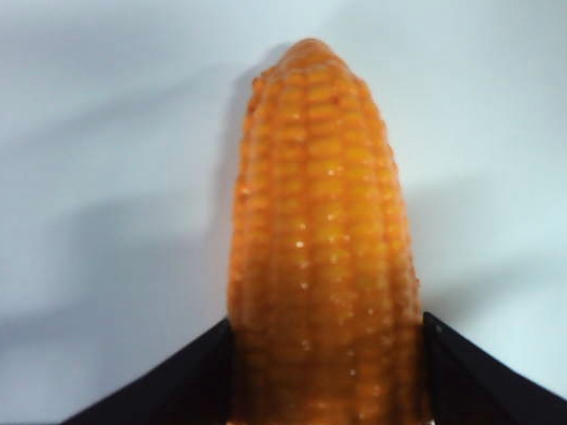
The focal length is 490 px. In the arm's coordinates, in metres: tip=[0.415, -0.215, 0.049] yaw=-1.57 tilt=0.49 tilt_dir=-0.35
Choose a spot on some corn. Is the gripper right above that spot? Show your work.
Corn: at (332, 406)
Where the gripper would land: (328, 331)
Gap right in the image: about -0.004 m
Gap up in the image: about -0.013 m
Image right, in the arm's axes = (cos(yaw), sin(yaw)) = (cos(-1.57), sin(-1.57)) = (0.001, -1.000)
Image up, in the arm's axes = (-sin(yaw), cos(yaw)) = (1.000, 0.001)
Move = gap right * image right + gap up * image up = -0.004 * (0.001, -1.000) + (-0.013) * (1.000, 0.001) = (-0.013, 0.004) m
New position = tip + move = (0.415, -0.215) + (-0.013, 0.004) = (0.402, -0.211) m
Length of the move = sqrt((-0.013)^2 + 0.004^2) = 0.014 m
Lined up (within 0.02 m)? 0.014 < 0.02, so yes
